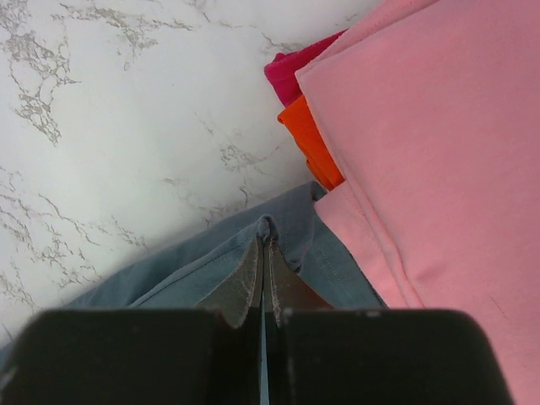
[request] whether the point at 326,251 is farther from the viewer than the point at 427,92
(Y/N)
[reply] Y
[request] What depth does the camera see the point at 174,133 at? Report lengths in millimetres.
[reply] 243 millimeters
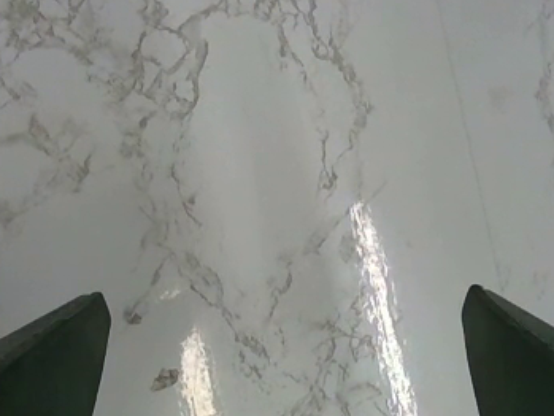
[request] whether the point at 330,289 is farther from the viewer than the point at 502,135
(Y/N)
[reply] N
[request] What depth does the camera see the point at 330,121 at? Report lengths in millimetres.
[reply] 265 millimeters
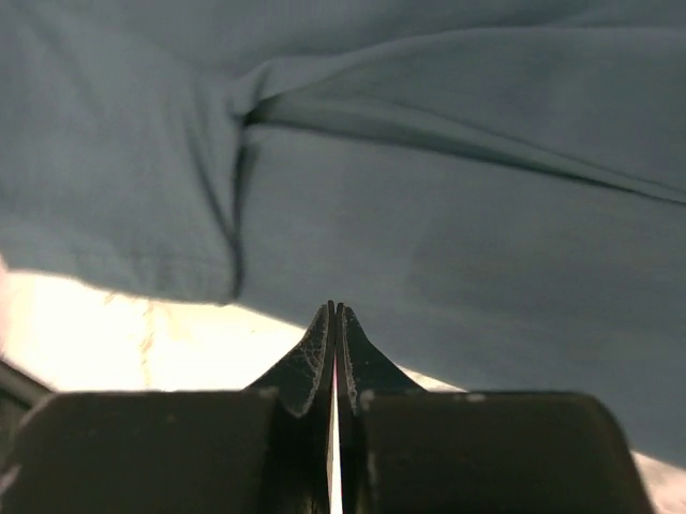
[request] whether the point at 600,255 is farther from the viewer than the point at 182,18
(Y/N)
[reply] N
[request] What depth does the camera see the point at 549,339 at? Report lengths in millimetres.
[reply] 183 millimeters
